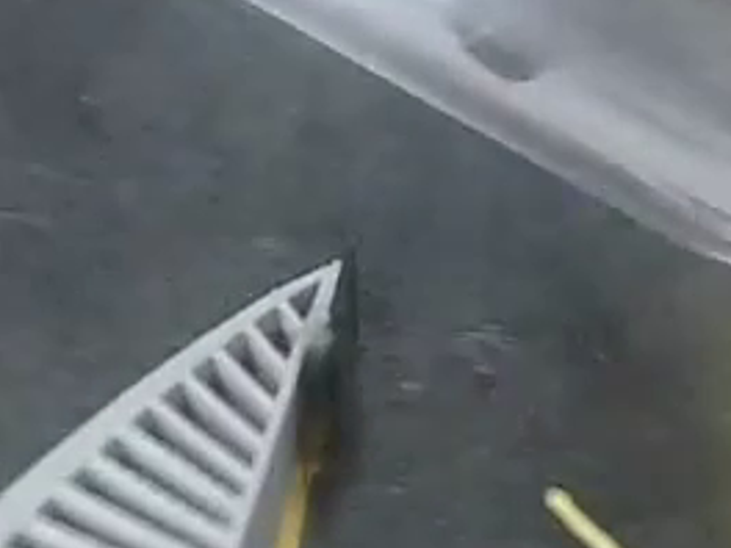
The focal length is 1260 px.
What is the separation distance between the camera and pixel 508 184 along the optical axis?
0.168 metres

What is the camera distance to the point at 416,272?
178 mm

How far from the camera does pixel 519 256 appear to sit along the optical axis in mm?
172

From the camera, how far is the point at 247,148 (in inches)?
7.00

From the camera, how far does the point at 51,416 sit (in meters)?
0.207

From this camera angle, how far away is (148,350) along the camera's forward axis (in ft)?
0.644

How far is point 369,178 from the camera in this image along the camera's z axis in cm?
17.4
